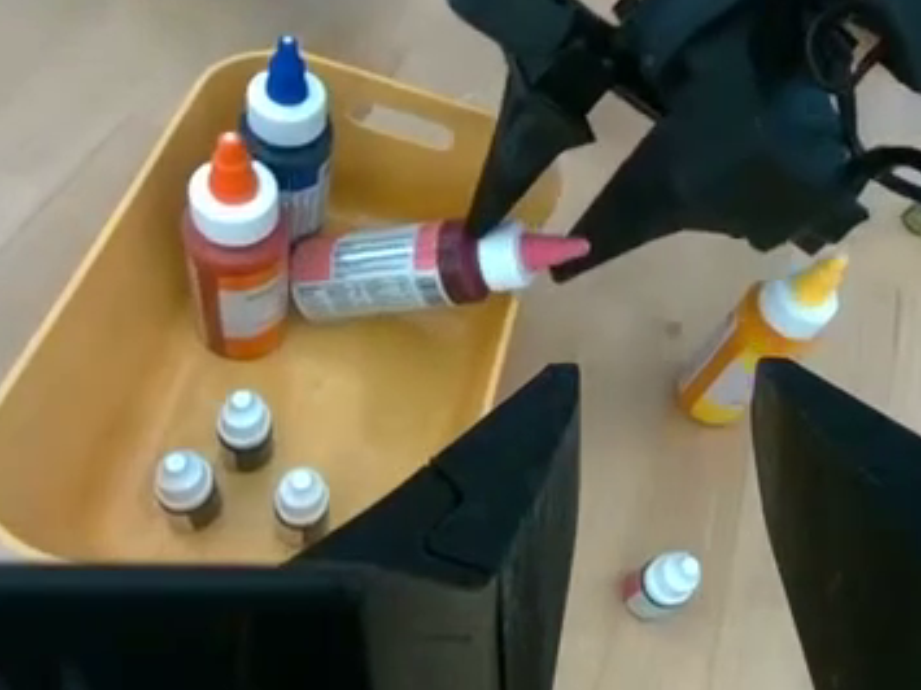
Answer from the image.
If the robot grabbed the yellow bottle @ (782, 315) when it meant to grab the blue-capped bottle @ (286, 97), did it err to the right or left?
A: right
B: left
Answer:
A
From which side of the photo should a sideways-moving cover start so that the pink-tipped bottle @ (418, 265) stays visible longer than the yellow bottle @ (782, 315), left or right?
A: left
B: right
Answer:
B
To blur out the blue-capped bottle @ (286, 97) for privacy, which half of the image should I blur, left or right?
A: left
B: right
Answer:
A
If the pink-tipped bottle @ (418, 265) switched sides relative to the gripper, would it end up on the camera's left?
A: yes
B: no
Answer:
B
Suppose the orange-capped bottle @ (234, 237) gets nudged to the left in the picture; would it end up more centred?
A: no
B: yes
Answer:
A
